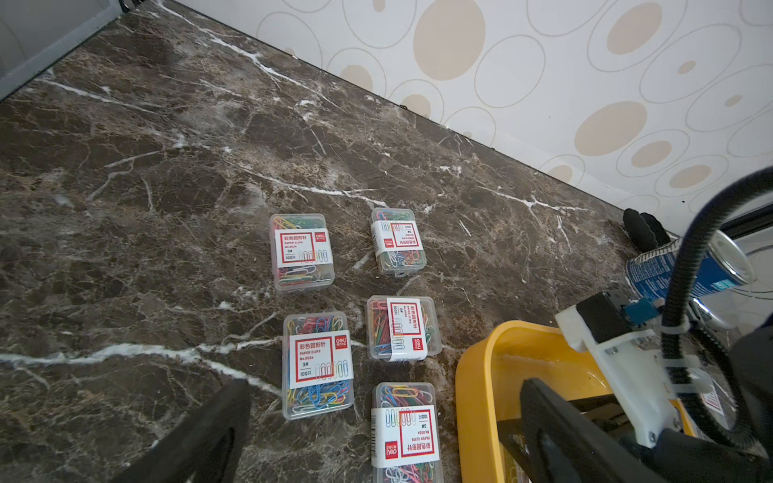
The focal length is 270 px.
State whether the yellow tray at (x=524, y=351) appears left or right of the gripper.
Right
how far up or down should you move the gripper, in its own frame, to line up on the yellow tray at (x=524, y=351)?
14.5 cm down
